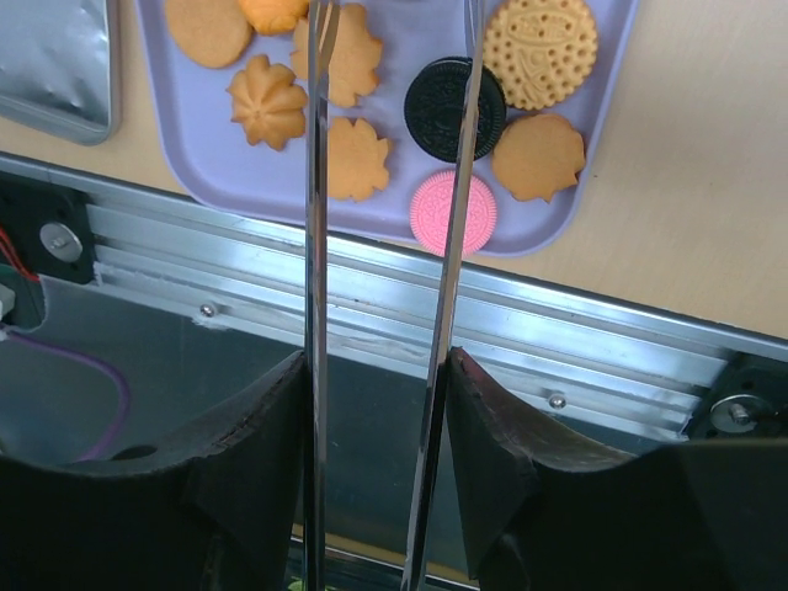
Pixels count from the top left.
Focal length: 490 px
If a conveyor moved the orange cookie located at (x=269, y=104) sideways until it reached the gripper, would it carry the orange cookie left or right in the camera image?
right
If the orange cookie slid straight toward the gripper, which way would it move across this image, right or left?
right
